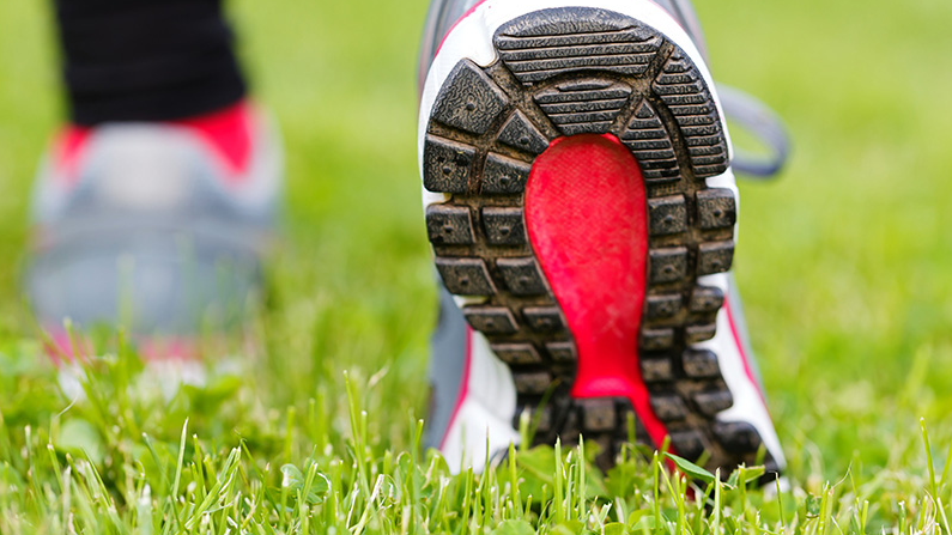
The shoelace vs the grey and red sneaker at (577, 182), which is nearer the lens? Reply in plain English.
The grey and red sneaker, by the look of it.
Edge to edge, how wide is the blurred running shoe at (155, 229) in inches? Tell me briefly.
Probably around 3.5 in.
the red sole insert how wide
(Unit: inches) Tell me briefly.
Probably around 1.1 in.
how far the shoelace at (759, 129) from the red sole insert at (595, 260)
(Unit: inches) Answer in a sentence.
The distance is about 5.6 in.
